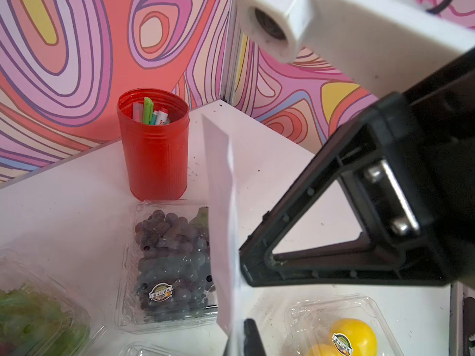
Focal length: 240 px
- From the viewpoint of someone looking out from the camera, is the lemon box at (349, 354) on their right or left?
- Right
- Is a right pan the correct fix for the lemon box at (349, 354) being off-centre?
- Yes
